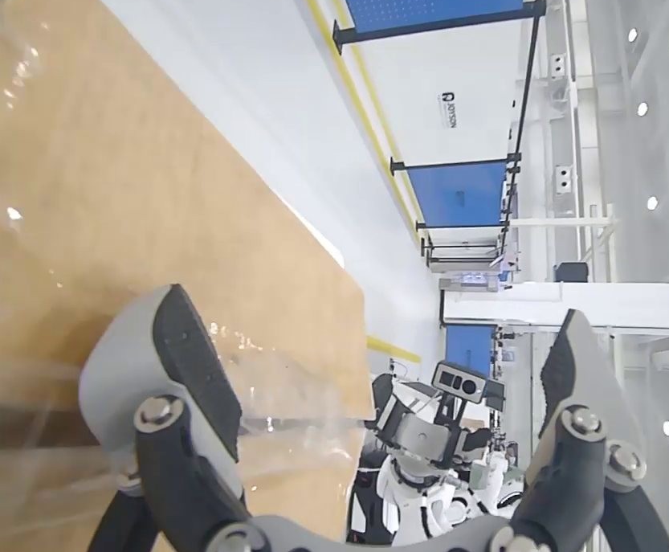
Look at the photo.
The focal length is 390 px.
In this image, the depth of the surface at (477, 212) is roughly 164.3 in.
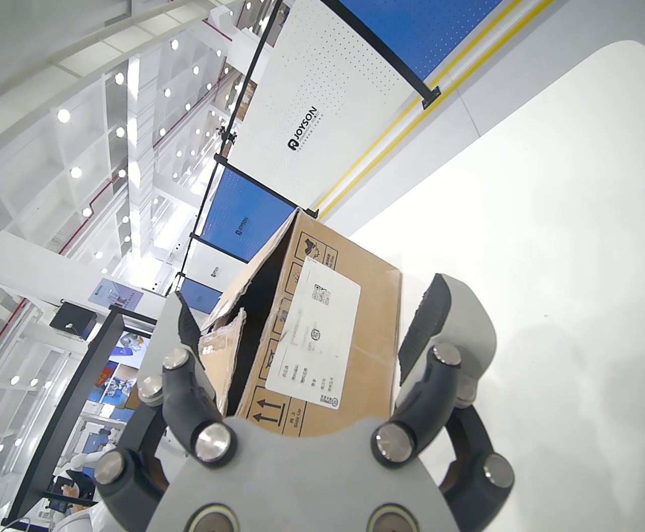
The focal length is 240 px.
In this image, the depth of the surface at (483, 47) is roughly 53.7 in.
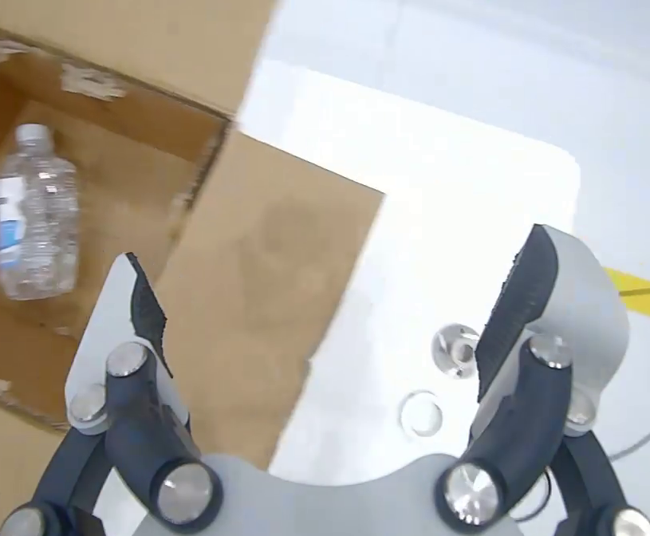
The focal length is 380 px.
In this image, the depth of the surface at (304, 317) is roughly 10.7 in.
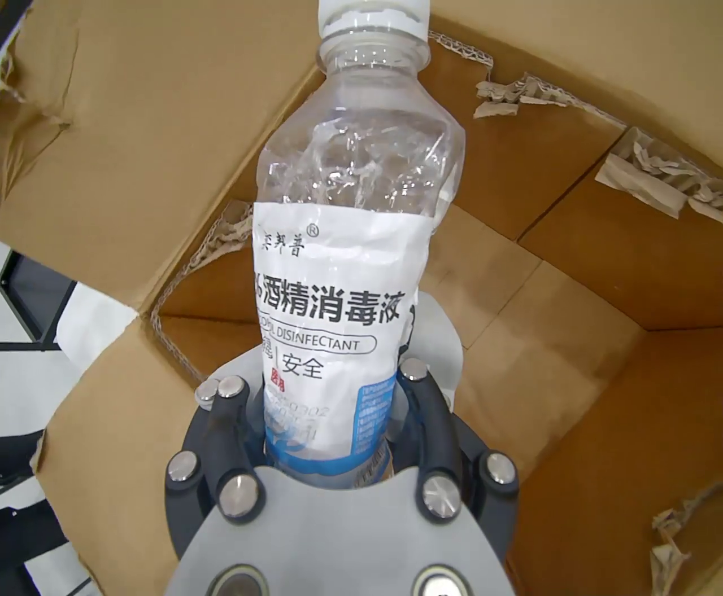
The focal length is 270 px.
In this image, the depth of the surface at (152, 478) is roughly 5.4 in.
